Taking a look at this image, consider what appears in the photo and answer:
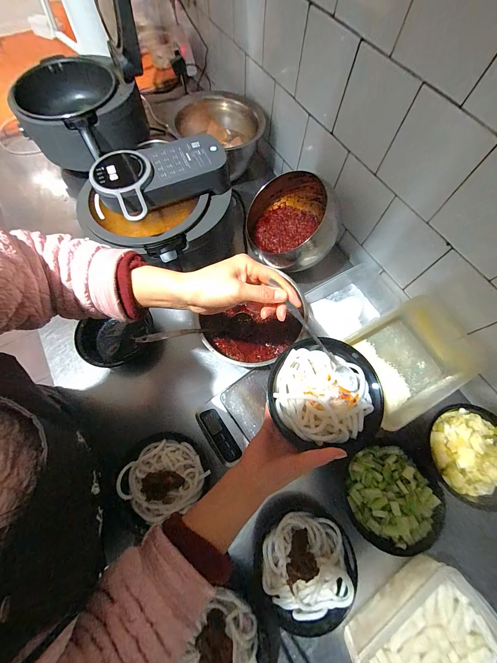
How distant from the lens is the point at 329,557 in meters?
0.425

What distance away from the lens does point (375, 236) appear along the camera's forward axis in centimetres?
60.2

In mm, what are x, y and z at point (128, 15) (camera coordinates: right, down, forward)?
(-285, -750, 592)

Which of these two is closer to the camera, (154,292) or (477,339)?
(154,292)

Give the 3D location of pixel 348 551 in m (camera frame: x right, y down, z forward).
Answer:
(0.175, 0.383, 0.435)

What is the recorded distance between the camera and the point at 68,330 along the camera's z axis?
0.622 meters

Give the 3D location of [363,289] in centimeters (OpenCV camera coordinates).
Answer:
(30.3, -11.1, 65.4)

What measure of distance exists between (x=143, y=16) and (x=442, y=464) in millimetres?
1612

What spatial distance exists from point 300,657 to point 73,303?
68.1cm

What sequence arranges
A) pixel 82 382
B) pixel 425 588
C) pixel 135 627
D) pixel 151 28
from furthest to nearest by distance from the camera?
pixel 151 28 > pixel 82 382 > pixel 425 588 > pixel 135 627

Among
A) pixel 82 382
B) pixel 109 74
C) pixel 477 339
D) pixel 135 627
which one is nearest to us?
pixel 135 627

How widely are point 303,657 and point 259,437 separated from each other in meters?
0.410

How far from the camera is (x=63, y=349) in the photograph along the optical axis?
604mm

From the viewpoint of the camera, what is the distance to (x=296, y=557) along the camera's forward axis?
421 millimetres

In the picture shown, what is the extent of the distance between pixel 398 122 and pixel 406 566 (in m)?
0.807

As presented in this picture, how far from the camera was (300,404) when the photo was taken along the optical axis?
1.211 ft

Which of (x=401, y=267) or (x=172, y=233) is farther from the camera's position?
(x=401, y=267)

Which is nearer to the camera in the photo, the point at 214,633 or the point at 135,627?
the point at 135,627

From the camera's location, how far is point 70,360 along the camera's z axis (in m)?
0.595

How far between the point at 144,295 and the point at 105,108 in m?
0.673

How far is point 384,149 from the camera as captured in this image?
0.494 m

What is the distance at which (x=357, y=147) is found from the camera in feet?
1.785

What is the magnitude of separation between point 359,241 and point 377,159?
0.183 m
